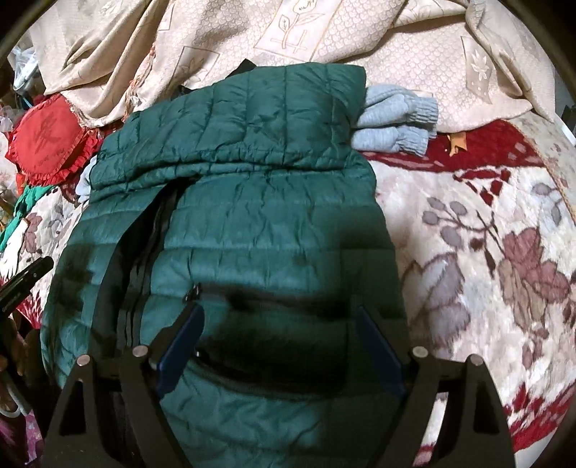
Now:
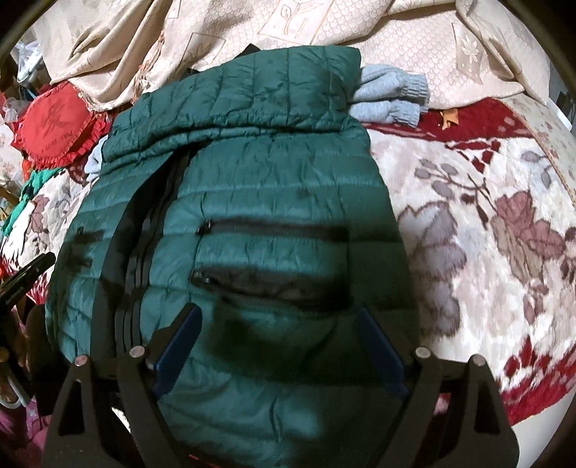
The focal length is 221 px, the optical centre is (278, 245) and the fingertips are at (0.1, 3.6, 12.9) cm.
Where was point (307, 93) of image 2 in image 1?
[306, 124]
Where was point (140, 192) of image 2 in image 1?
[126, 236]
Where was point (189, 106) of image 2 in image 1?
[176, 136]
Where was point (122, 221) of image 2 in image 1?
[110, 268]
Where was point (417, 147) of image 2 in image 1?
[424, 183]
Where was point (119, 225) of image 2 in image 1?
[107, 272]
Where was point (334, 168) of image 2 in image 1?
[336, 224]
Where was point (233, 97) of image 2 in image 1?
[224, 126]
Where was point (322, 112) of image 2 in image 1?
[323, 147]
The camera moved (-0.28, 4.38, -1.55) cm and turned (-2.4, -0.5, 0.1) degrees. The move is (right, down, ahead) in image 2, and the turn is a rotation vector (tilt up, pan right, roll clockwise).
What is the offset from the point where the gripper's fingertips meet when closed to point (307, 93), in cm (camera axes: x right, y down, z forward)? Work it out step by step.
In image 1: (306, 124)
Lens distortion: too large to triangulate
Estimated depth: about 20.9 cm
Right of the camera: about 3.3 cm
Down from the camera: about -17.7 cm
Offset = (right, down, depth) - fingertips = (3.3, -17.7, 20.9) - (0.1, 3.6, 12.9) = (3.2, -21.3, 8.0) cm
Would closing now pinch that exact spot? no
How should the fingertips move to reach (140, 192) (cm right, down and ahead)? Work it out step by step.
In image 1: (126, 236)
Lens distortion: too large to triangulate
Estimated depth: about 20.6 cm
Right of the camera: about -15.4 cm
Down from the camera: about -6.0 cm
Offset = (right, down, depth) - fingertips = (-15.4, -6.0, 20.6) - (0.1, 3.6, 12.9) = (-15.5, -9.6, 7.7) cm
Would closing now pinch that exact spot? no
